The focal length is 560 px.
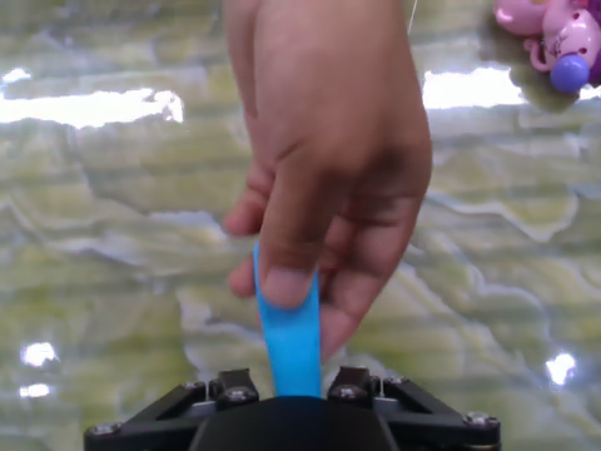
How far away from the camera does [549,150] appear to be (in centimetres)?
38.7

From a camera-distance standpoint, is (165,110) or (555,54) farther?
(165,110)

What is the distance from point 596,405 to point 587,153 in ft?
0.538

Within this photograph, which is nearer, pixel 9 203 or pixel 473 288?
pixel 473 288

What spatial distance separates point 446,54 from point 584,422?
261 mm

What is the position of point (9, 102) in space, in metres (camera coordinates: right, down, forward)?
(-0.215, -0.091, 0.422)

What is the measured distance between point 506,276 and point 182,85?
26.4cm

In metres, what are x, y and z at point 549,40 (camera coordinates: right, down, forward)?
(0.161, -0.120, 0.367)

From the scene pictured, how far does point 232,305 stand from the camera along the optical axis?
0.382 metres

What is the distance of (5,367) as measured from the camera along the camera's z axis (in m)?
0.385

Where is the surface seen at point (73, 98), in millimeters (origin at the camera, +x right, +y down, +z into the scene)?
(-167, -94, 419)

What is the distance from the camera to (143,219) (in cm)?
39.7

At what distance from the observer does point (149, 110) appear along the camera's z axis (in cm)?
41.3

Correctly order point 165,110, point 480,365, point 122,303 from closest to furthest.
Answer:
point 480,365
point 122,303
point 165,110

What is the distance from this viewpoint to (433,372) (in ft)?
1.195

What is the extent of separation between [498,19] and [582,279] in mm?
182

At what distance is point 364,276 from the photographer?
218 mm

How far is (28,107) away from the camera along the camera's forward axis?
0.420 metres

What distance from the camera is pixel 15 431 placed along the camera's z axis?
37.6cm

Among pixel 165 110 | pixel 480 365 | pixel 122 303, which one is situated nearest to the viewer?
pixel 480 365

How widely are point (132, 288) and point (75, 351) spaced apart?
0.055 metres

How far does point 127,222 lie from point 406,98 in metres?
0.268

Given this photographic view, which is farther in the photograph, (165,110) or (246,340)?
(165,110)
